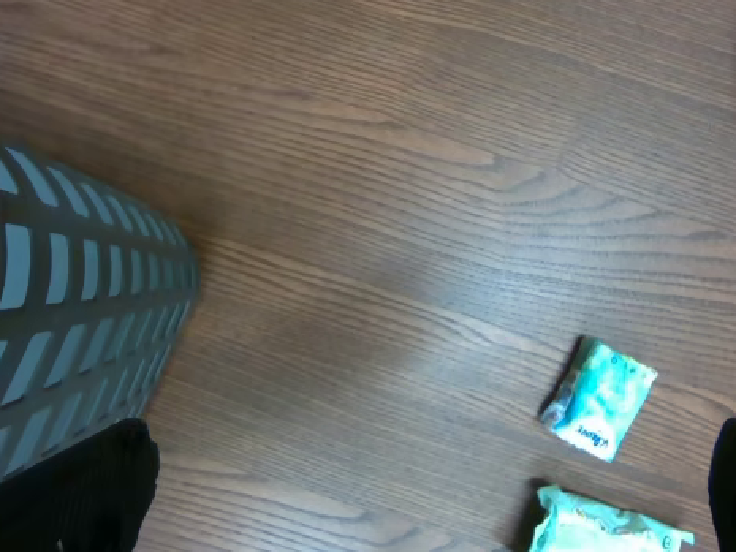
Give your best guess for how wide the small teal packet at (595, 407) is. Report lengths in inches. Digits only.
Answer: 2.1
